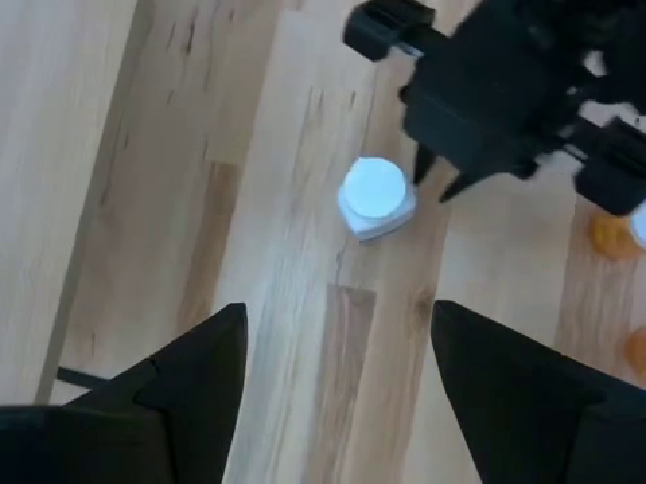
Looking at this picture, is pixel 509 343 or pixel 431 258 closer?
pixel 509 343

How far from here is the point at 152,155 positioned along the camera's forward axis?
39.1 cm

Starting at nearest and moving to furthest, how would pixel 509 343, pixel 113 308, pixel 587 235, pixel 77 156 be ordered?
pixel 509 343 < pixel 77 156 < pixel 587 235 < pixel 113 308

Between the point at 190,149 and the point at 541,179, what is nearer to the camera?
the point at 541,179

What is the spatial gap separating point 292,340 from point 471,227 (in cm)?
16.6

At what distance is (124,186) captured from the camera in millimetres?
390

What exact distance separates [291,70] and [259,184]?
0.350 feet

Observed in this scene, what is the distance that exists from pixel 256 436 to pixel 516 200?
0.899 ft

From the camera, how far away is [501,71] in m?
0.185

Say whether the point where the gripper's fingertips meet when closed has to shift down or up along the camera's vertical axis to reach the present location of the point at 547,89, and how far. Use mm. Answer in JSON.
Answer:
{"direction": "up", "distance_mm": 82}

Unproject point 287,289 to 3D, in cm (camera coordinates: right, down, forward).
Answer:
(-3.0, 3.9, 35.6)

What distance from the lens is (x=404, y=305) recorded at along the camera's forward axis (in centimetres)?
34.2

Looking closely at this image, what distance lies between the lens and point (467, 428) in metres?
0.090

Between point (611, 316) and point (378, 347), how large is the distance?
168mm

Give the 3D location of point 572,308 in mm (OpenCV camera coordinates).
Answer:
(182, 49, 326)

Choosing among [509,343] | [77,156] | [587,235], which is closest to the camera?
[509,343]

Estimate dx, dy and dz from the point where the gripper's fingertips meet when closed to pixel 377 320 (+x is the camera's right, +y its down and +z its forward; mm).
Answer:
(38, 41, 233)

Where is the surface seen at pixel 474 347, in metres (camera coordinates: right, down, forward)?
(0.029, 0.020, 0.085)

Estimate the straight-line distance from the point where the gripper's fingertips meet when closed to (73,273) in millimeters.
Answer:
181

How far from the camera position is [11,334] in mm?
221

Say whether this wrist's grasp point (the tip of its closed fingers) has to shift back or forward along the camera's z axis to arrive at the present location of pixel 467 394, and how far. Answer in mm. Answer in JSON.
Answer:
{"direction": "back", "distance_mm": 21}

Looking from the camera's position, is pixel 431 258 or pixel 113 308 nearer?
pixel 431 258

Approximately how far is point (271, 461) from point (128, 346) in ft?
0.508

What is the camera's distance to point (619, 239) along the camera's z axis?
306mm

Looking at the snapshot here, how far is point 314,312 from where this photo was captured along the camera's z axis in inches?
13.79

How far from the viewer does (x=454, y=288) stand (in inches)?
13.35

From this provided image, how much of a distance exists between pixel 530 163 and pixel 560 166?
14.7 cm
